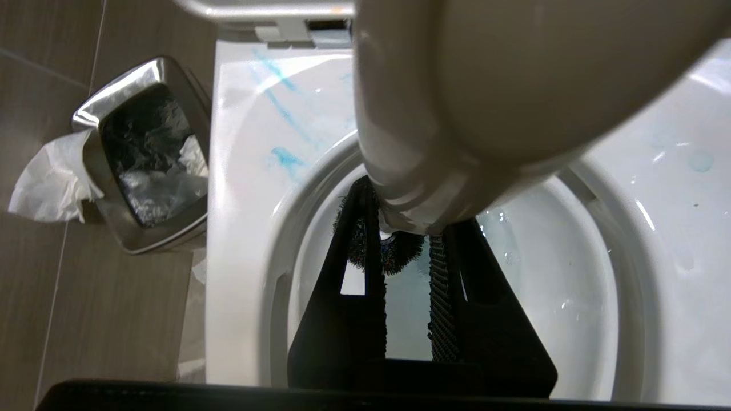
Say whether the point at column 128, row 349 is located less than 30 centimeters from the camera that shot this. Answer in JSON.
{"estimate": false}
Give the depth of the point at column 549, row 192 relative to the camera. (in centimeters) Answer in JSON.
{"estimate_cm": 32.2}
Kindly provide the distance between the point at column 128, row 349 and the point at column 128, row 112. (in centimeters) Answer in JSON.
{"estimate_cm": 41.0}
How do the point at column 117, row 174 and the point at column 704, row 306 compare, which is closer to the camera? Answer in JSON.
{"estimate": "point at column 704, row 306"}
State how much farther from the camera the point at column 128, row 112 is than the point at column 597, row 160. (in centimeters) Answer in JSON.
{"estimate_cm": 25.0}
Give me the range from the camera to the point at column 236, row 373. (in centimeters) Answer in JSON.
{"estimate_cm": 27.7}
